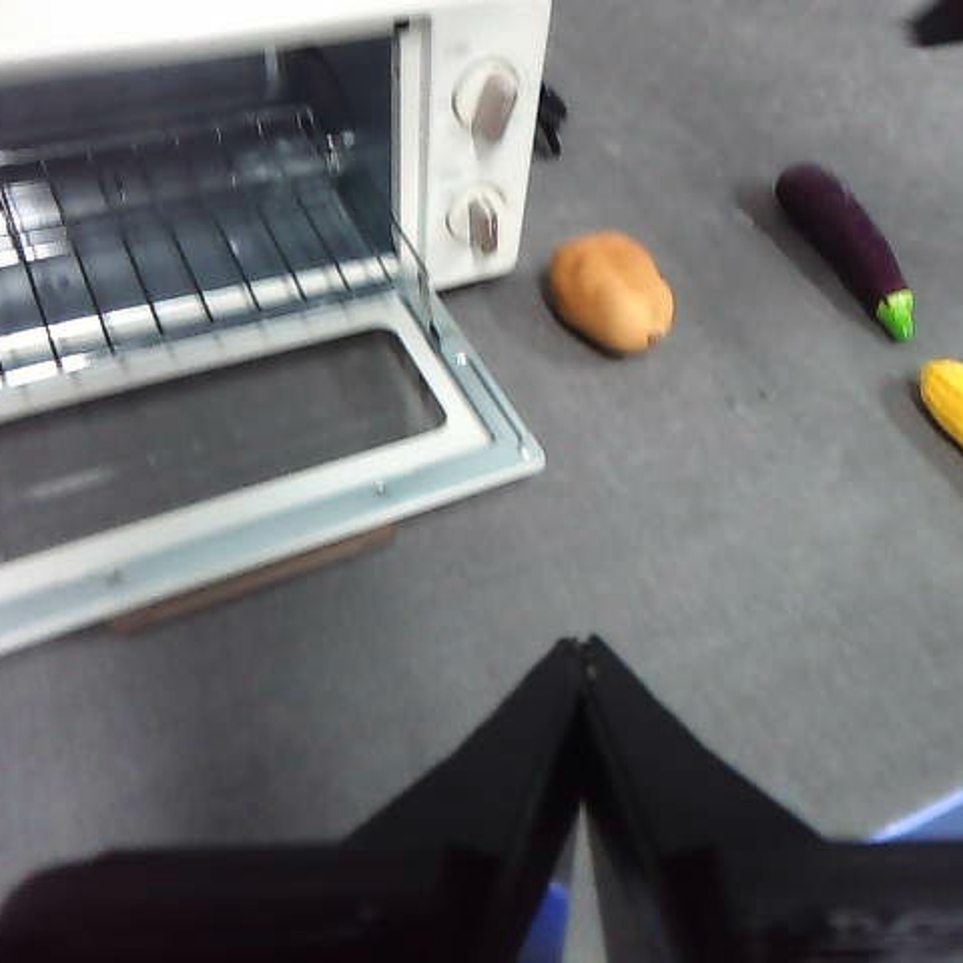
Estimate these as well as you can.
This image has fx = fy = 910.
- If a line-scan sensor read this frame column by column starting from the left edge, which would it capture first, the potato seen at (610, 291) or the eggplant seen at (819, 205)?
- The potato.
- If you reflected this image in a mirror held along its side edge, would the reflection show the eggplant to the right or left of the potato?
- Left.
